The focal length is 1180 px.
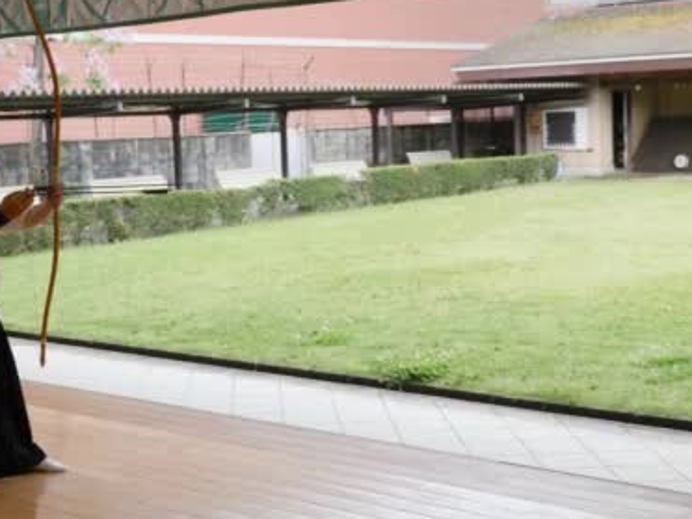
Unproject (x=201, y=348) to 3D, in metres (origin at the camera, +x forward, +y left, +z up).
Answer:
(7.42, 0.91, -0.56)

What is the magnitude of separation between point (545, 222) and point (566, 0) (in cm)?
1338

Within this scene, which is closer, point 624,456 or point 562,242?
point 624,456

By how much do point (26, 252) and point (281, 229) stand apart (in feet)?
10.7

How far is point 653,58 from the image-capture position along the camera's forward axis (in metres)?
21.4

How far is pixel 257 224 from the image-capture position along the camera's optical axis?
1590 centimetres

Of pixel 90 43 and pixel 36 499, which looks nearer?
pixel 36 499

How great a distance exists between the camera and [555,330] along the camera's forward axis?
7828mm

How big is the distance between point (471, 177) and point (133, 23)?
47.6ft

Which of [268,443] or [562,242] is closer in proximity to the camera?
[268,443]

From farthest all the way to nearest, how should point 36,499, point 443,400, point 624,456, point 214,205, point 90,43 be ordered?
point 90,43 > point 214,205 > point 443,400 > point 624,456 > point 36,499

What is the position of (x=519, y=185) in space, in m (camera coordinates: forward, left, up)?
(21.55, -3.17, 1.36)

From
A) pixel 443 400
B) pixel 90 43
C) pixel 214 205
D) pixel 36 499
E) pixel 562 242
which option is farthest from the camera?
pixel 90 43

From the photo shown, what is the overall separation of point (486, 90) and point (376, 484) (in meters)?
18.4

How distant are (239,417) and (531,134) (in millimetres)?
20163

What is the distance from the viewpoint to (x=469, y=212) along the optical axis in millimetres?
16097

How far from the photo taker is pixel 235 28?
25.4 metres

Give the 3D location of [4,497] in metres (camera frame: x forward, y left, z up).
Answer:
(4.06, 1.19, -0.83)

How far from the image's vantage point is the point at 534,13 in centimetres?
3264

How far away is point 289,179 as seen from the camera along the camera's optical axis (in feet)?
56.6

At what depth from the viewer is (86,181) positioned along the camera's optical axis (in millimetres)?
18658

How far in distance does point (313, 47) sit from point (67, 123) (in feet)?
24.1

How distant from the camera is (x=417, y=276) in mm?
10555
